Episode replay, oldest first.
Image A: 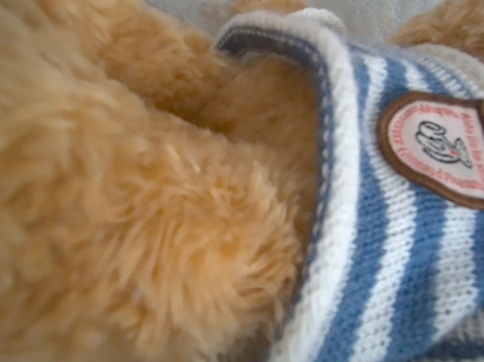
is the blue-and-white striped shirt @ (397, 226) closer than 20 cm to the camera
Yep.
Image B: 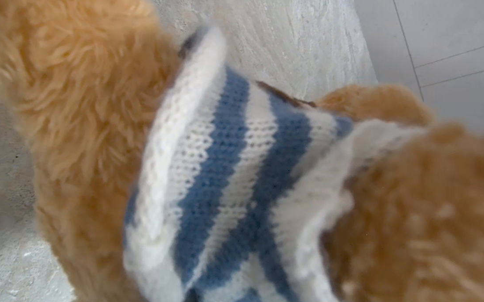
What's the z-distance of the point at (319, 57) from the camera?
48.9 cm.
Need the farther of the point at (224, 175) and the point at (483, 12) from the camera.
The point at (483, 12).
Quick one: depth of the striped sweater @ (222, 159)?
7.9 cm.
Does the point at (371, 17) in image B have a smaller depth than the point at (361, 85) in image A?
Nope.
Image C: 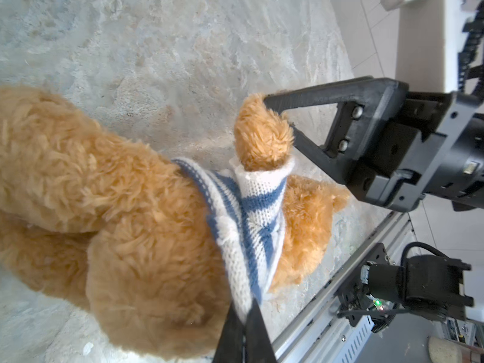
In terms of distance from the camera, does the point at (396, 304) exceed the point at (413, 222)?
Nope.
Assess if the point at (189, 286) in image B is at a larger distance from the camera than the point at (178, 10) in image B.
Nope.
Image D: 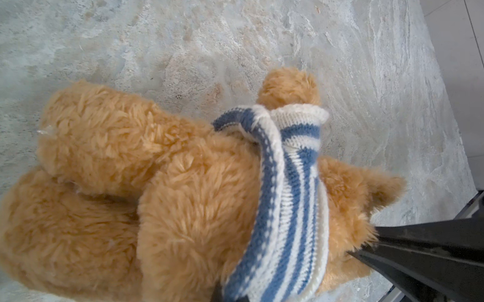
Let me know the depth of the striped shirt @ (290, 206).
9.6 cm.
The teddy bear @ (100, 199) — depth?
11.5 cm.
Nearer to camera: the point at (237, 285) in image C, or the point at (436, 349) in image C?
The point at (237, 285) in image C.
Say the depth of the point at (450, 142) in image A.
8.8 cm.
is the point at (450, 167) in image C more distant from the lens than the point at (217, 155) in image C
Nope.
